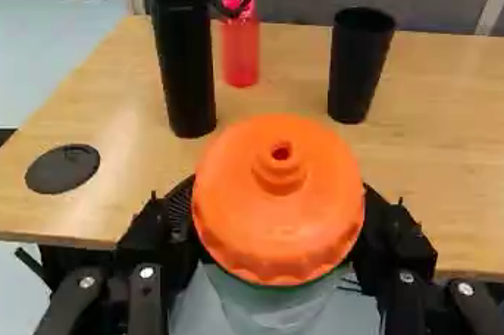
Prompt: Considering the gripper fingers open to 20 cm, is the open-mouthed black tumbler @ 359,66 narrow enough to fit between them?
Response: yes

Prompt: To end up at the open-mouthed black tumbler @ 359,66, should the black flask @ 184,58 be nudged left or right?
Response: right

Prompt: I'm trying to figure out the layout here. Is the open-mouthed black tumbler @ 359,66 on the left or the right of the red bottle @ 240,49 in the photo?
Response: right

